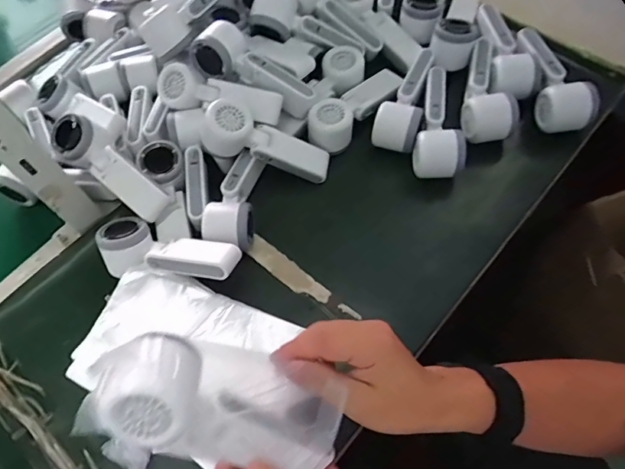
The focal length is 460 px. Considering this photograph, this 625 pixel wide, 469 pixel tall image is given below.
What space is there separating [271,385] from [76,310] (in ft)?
0.998

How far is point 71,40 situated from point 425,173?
61.3cm

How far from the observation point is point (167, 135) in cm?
61.1

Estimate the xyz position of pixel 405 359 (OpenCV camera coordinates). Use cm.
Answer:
(6.8, 9.2, 34.1)

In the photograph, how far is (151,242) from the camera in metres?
0.524

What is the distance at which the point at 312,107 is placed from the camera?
0.598m

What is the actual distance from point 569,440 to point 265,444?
262 millimetres

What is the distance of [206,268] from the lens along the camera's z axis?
0.482 metres

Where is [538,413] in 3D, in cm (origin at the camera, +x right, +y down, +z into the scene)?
(18.6, 14.8, 38.7)

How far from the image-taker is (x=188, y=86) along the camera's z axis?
1.926ft

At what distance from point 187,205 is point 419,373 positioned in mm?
344

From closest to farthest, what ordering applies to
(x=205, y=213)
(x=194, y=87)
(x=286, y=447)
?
1. (x=286, y=447)
2. (x=205, y=213)
3. (x=194, y=87)

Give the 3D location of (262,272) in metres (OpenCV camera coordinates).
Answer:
(-0.061, 0.047, 0.555)

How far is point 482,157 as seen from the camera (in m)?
0.626

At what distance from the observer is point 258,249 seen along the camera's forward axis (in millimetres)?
565

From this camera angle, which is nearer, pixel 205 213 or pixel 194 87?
pixel 205 213

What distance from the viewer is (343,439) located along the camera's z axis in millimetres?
367

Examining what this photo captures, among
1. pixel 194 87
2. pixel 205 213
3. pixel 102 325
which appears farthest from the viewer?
pixel 194 87

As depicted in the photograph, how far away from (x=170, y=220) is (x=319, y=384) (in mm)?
417

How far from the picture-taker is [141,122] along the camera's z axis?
62.3 centimetres

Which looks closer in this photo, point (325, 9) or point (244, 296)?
point (244, 296)

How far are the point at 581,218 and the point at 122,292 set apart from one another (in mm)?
772

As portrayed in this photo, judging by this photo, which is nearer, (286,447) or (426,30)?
(286,447)
